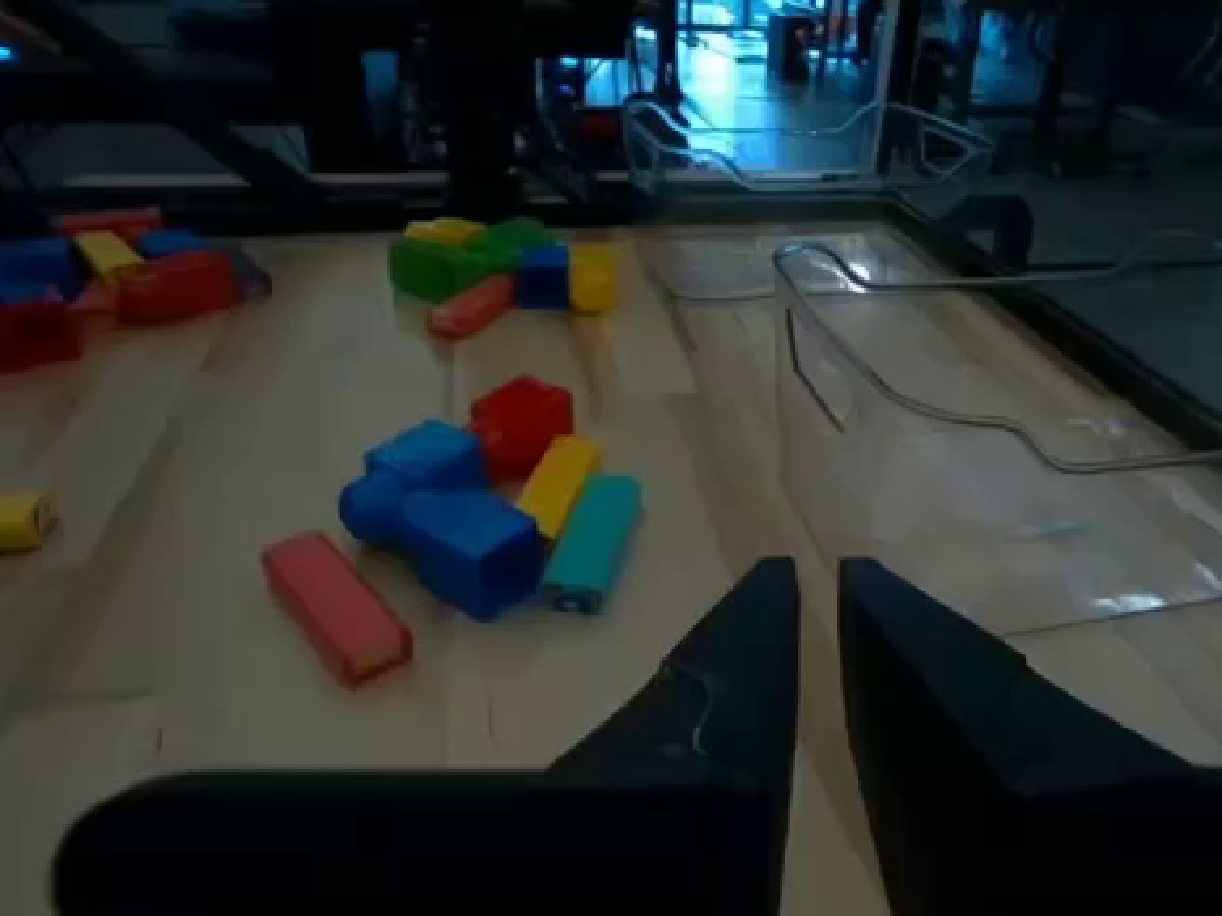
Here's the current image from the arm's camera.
<question>Tapping the yellow block at (550, 495) on its right side as the camera sees it: will that move the yellow block at (550, 495) away from the red block at (357, 632)?
1. yes 2. no</question>
<answer>2</answer>
<question>If the red block at (357, 632) and the green block at (584, 563) swapped places, which way would the red block at (357, 632) have to move across the image, right or left?
1. left 2. right</question>
<answer>2</answer>
